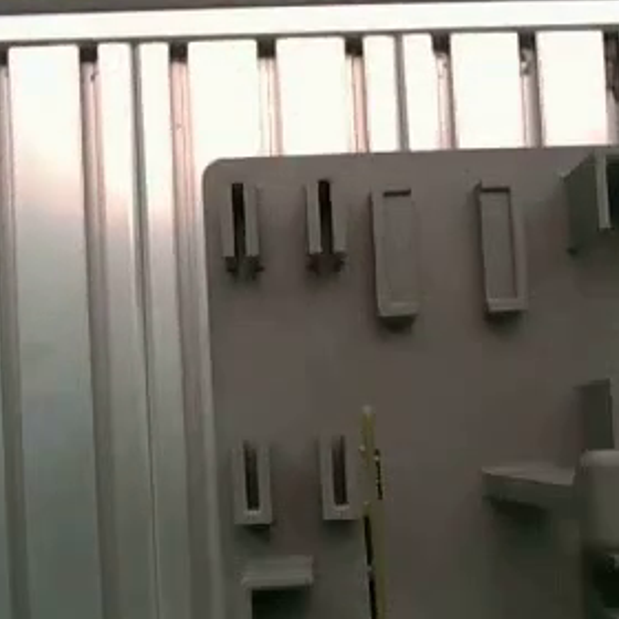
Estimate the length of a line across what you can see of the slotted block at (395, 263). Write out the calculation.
True size ≈ 5.7 cm
Opposite edges: (392, 190), (398, 321)
Apparent size = √((398 - 392)² + (321 - 190)²) = 131 px
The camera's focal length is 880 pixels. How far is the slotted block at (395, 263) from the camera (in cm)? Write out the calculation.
Distance = focal length × true size / apparent size = 880 × 5.7 / 131 = 38.3 cm
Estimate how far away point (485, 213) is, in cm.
38.0
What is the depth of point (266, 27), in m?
0.40
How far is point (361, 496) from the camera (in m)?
0.36
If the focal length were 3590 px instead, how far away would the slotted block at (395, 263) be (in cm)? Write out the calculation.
Distance = focal length × true size / apparent size = 3590 × 5.7 / 131 = 156.2 cm
